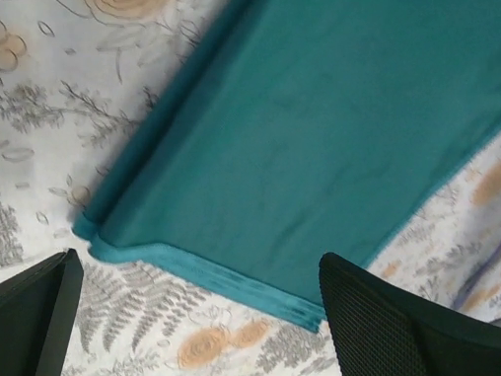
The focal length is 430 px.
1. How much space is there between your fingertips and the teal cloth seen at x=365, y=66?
14.5 centimetres
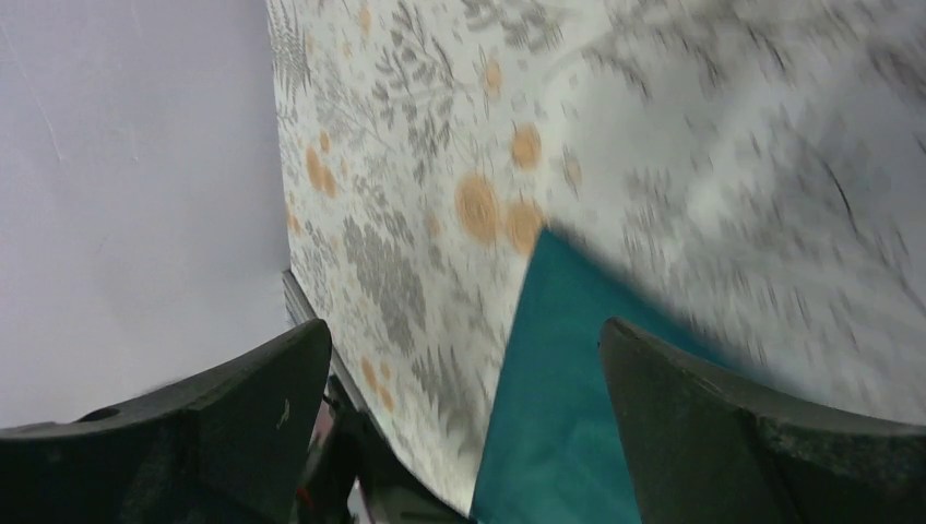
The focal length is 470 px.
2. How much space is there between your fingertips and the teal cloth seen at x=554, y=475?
14.9 centimetres
